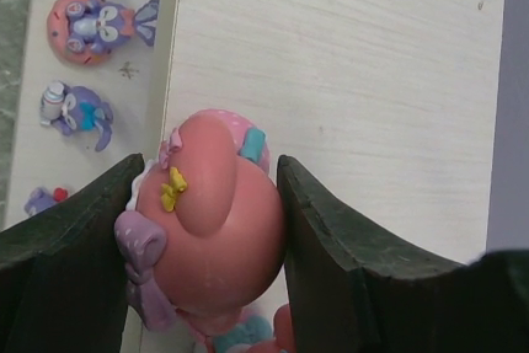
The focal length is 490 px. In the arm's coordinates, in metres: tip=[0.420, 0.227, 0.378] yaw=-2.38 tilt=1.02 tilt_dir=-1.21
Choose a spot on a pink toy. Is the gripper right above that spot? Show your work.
Pink toy: at (199, 229)
Where the gripper would land: (209, 166)
Gap right in the image ≈ -0.021 m
Gap up in the image ≈ -0.010 m
Image right, in the arm's axes = (cos(yaw), sin(yaw)) = (cos(-2.38), sin(-2.38)) = (-0.724, -0.690)
Image up, in the arm's axes = (-sin(yaw), cos(yaw)) = (0.690, -0.724)
Move = gap right * image right + gap up * image up = -0.021 * (-0.724, -0.690) + (-0.010) * (0.690, -0.724) = (0.008, 0.022) m
Goal = tip + move = (0.420, 0.227) + (0.008, 0.022) = (0.428, 0.249) m
Length of the move = sqrt(0.008^2 + 0.022^2) = 0.023 m
Lined up (within 0.02 m)? 0.023 >= 0.02, so no
